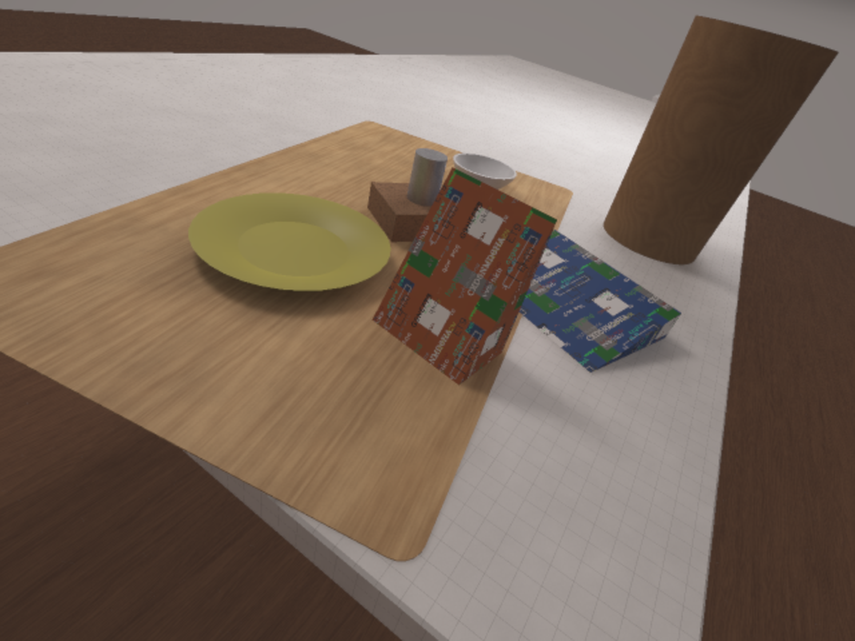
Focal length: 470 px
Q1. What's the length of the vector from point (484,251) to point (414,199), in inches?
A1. ~6.9 inches

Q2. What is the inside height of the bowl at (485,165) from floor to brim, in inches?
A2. ~0.9 inches

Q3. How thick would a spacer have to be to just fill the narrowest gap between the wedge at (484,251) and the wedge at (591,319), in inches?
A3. ~2.1 inches

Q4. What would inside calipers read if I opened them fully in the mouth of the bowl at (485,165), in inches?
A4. ~3.1 inches

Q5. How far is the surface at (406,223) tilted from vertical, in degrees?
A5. ~0°

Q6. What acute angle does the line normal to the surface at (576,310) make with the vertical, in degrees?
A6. ~14°

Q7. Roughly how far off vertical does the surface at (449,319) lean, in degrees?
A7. ~27°

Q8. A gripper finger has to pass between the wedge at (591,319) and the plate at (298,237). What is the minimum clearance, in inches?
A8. ~3.1 inches

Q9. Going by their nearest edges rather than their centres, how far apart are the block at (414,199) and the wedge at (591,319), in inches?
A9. ~2.0 inches

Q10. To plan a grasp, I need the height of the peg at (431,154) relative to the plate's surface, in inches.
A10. ~1.8 inches

